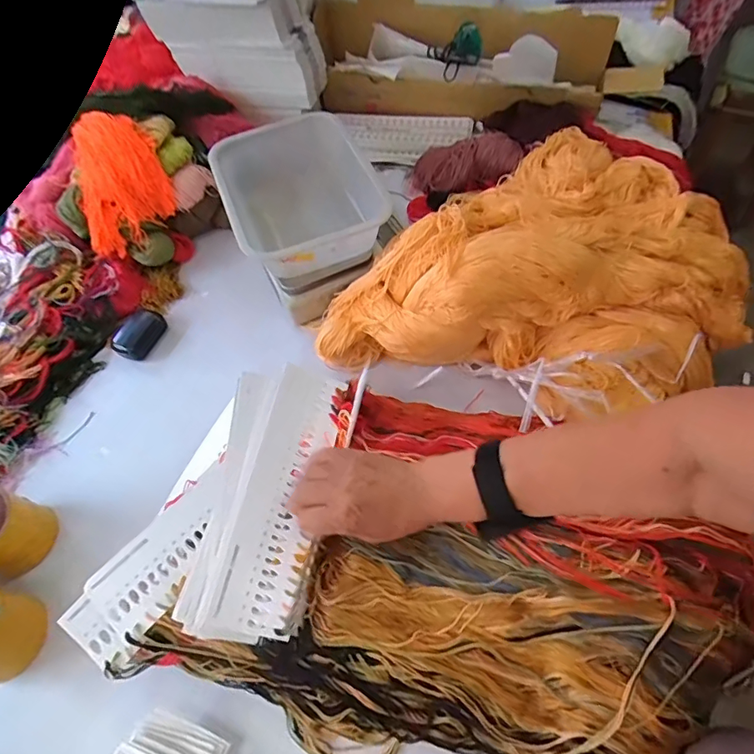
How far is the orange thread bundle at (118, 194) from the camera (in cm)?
71.0
